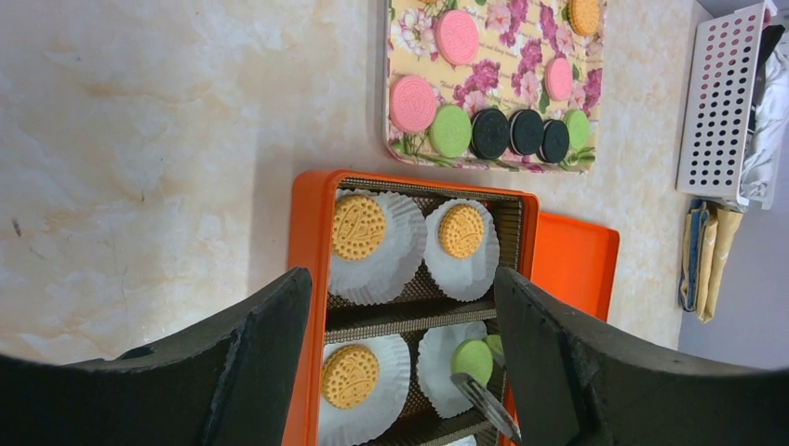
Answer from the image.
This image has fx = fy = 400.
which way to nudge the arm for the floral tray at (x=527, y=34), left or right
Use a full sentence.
With the gripper as reference, the floral tray at (x=527, y=34) sits to the right.
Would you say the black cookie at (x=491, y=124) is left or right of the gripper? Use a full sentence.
Measured against the claw, the black cookie at (x=491, y=124) lies right.
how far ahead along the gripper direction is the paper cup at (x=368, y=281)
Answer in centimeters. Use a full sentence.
In the pointing direction, the distance still to close between the jaws and the paper cup at (x=368, y=281) is 8.7 centimeters.
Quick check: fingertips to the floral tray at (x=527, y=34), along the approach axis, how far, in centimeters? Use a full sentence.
The gripper's remaining advance to be level with the floral tray at (x=527, y=34) is 31.9 centimeters.
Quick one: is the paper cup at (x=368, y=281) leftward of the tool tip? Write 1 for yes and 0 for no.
1
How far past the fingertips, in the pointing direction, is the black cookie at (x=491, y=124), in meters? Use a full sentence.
The forward distance from the fingertips along the gripper's axis to the black cookie at (x=491, y=124) is 0.224 meters.
